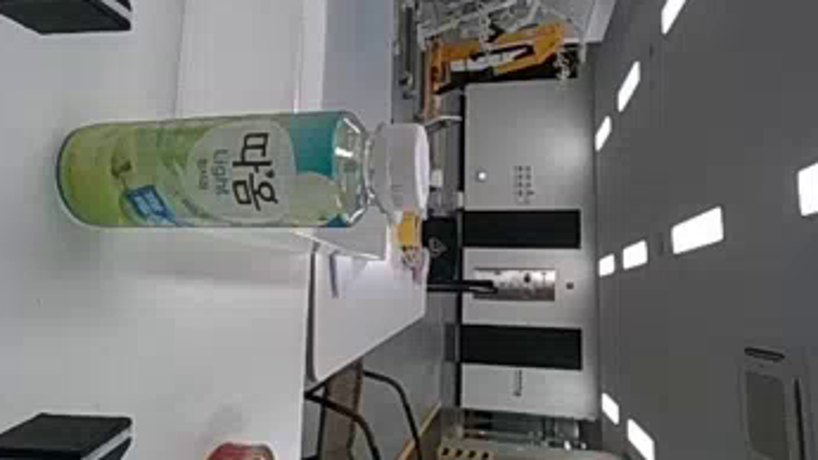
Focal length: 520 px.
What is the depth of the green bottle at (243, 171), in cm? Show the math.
True size ≈ 5.0 cm
Edge pixels: (243, 117), (243, 226)
Size in pixels = 226 - 117 = 109 px
Distance from the camera = focal length * true size / size in pixels = 520 * 5.0 / 109 = 23.9 cm
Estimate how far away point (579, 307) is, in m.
7.424
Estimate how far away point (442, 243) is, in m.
1.944
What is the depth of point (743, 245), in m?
3.827
